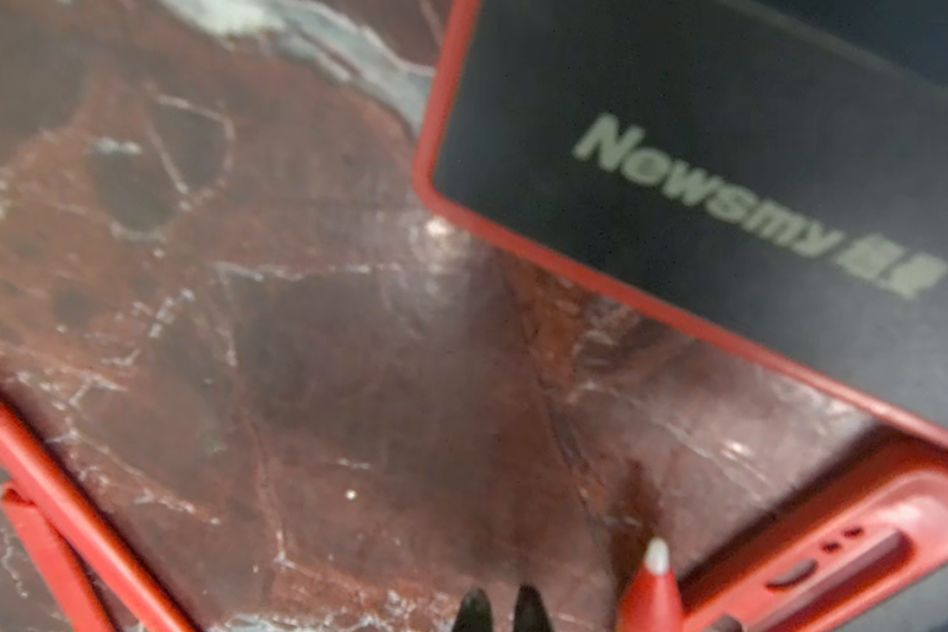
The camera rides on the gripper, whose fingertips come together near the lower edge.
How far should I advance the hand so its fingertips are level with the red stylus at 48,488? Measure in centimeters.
Estimated 2 centimeters.
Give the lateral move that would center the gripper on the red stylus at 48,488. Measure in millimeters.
Roughly 84 millimeters left for the red stylus at 48,488.
